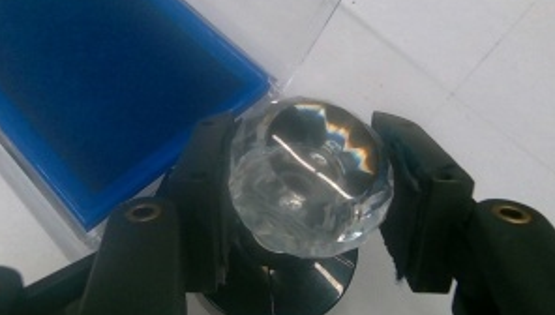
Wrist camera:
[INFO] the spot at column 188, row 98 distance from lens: 14.6cm.
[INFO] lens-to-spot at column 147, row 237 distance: 6.5cm.
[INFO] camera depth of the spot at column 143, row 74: 14.8cm.
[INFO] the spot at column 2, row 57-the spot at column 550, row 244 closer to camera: The spot at column 550, row 244.
